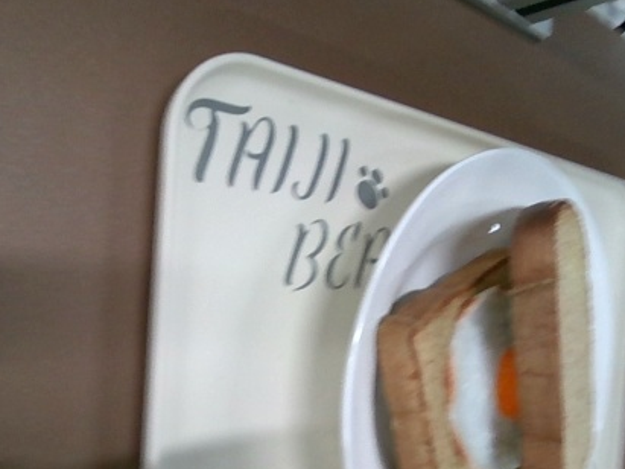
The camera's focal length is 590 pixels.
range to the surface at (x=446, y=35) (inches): 12.2
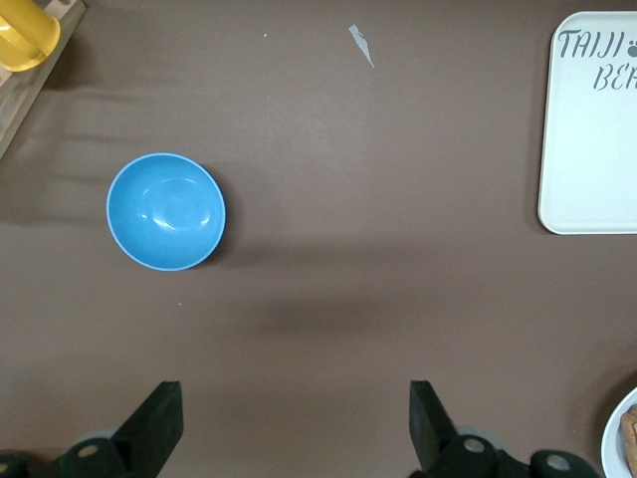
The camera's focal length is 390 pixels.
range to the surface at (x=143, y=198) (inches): 18.2
